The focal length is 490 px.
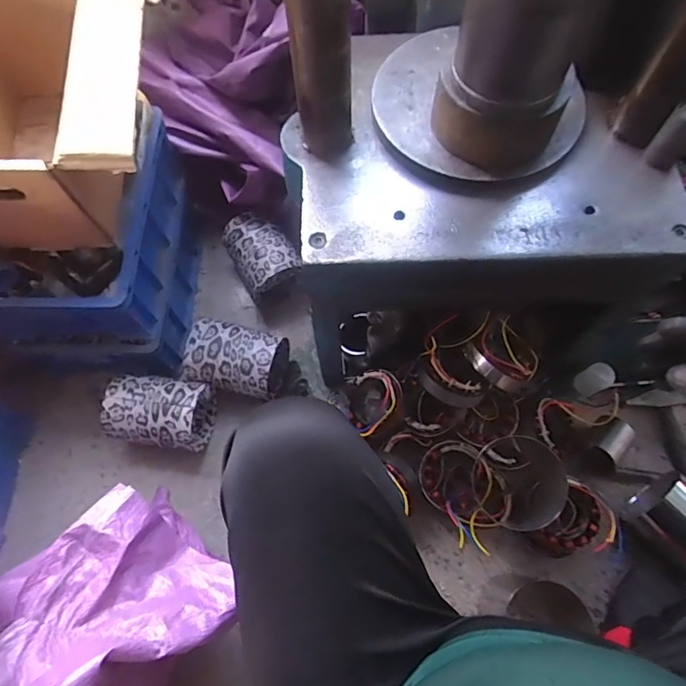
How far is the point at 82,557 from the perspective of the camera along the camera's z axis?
0.53m

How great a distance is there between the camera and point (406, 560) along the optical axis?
1.490 ft

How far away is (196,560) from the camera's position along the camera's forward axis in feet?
1.95

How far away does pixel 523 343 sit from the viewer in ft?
2.81

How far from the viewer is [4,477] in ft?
2.82

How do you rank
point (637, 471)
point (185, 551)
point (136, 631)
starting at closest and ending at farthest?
point (136, 631)
point (185, 551)
point (637, 471)

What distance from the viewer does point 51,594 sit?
507mm

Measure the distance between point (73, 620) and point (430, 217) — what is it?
1.935 feet

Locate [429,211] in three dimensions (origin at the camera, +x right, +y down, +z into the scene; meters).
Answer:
(0.104, -0.159, 0.589)

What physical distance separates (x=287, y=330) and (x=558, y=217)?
0.60 meters

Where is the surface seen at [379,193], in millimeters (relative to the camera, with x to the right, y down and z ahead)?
(45, -184, 598)

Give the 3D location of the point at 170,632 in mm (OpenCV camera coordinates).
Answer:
(-180, 302, 509)

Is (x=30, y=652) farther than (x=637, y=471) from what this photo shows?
No

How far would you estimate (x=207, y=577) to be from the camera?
0.58m

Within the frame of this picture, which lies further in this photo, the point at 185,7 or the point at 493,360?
the point at 185,7

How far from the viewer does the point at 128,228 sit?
2.558ft

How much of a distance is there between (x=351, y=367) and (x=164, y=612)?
0.51m

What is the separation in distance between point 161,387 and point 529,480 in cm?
64.6

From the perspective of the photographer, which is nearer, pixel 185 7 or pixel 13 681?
pixel 13 681

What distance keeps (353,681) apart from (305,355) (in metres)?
0.66

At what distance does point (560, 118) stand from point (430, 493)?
57.9 centimetres

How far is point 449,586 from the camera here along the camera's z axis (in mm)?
816

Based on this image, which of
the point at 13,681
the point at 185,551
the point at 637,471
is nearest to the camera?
the point at 13,681
